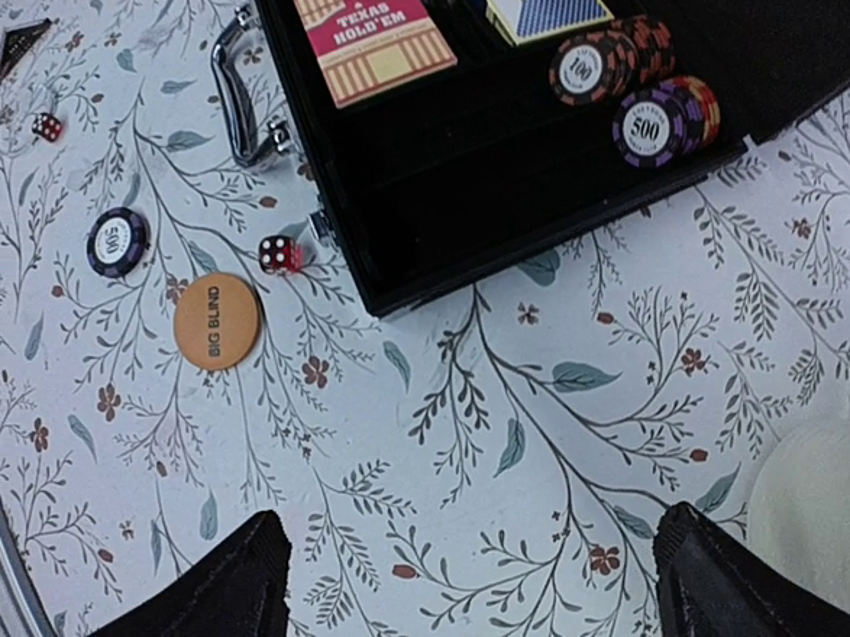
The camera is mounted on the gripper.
Which side would I find the case handle @ (249, 152) on relative to my fingers, left or right?
left

Say whether the arm needs to shift left or right to align with the red die @ (278, 254).
left

Give the vertical distance between the gripper's pointing direction and the case handle @ (249, 152) in the hand-mounted camera view. Use inches. A rough figure will do.
2 inches up

How far in front of the end effector tip, along its axis, is the case handle @ (249, 152), in inches? A rough figure will do.
~7 inches

Ignoring left-right and up-down, how far ahead of the fingers along the tool axis is the red die @ (278, 254), in inches? A rough figure will do.
~6 inches

